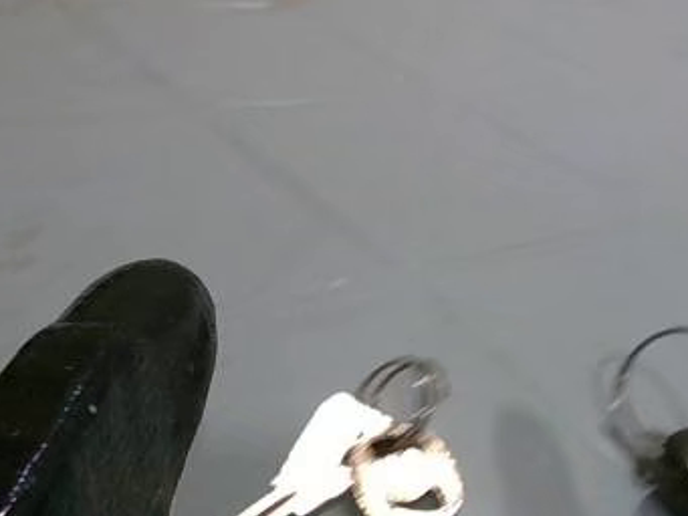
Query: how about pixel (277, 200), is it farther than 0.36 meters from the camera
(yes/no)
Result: No
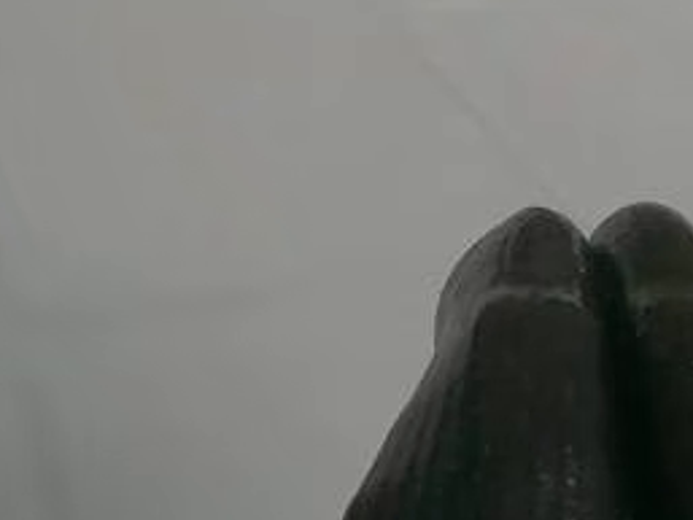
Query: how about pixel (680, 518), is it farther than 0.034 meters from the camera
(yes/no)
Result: Yes
